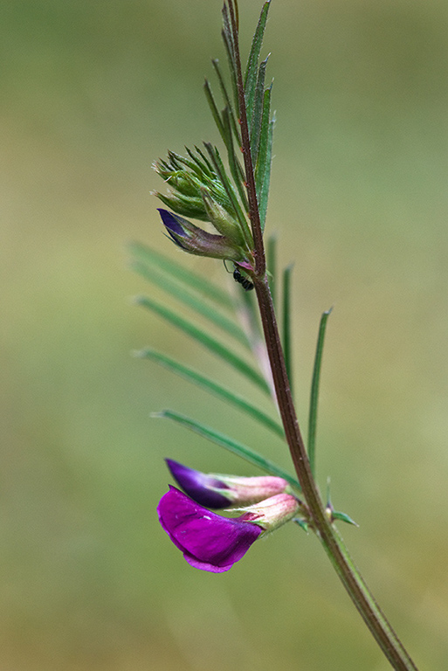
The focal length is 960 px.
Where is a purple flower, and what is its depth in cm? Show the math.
Location: (224, 487)
Endpoints: (173, 476), (288, 490)
Size in the image = sqrt((288 - 173)^2 + (490 - 476)^2) = 116 px
Real size: about 1.4 cm
Depth = focal length * real size / size in the image = 960 * 1.4 / 116 = 11.6 cm
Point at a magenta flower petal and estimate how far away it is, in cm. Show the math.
Location: (204, 533)
Endpoints: (157, 507), (244, 554)
Size in the image = sqrt((244 - 157)^2 + (554 - 507)^2) = 99 px
Real size: about 1.1 cm
Depth = focal length * real size / size in the image = 960 * 1.1 / 99 = 10.7 cm
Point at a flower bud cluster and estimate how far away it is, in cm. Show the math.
Location: (203, 207)
Endpoints: (168, 156), (249, 265)
Size in the image = sqrt((249 - 168)^2 + (265 - 156)^2) = 136 px
Real size: about 1.5 cm
Depth = focal length * real size / size in the image = 960 * 1.5 / 136 = 10.6 cm
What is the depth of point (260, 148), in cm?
10.6
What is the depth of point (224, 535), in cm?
10.5
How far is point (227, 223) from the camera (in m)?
0.10
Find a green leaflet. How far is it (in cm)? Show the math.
Location: (315, 390)
Endpoints: (313, 475), (326, 311)
Size in the image = sqrt((326 - 313)^2 + (475 - 311)^2) = 165 px
Real size: about 2.1 cm
Depth = focal length * real size / size in the image = 960 * 2.1 / 165 = 12.2 cm
